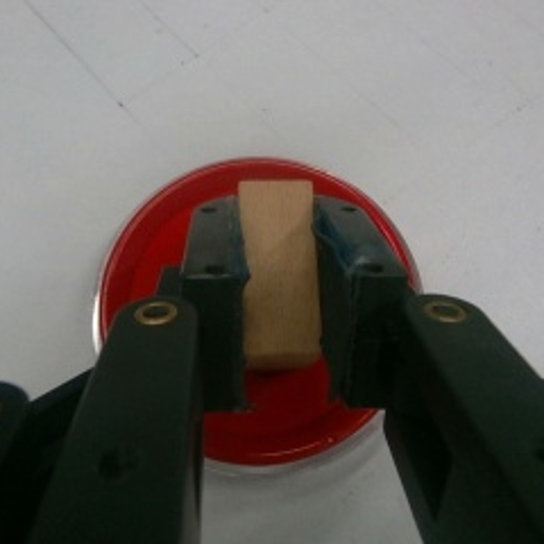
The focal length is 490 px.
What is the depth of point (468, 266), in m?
0.135
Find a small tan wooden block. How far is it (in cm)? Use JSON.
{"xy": [279, 295], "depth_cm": 10.1}
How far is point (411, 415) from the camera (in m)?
0.079
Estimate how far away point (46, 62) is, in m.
0.164
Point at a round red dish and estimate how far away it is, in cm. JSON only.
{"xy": [293, 425], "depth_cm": 11.0}
